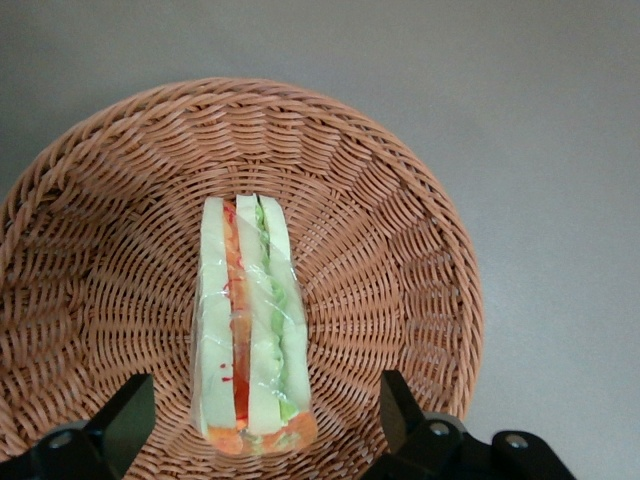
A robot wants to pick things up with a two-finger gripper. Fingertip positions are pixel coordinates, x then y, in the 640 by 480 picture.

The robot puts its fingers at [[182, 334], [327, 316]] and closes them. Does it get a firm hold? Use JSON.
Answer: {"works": true}

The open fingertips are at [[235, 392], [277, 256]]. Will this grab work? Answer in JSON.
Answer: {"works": false, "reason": "finger_hits_object"}

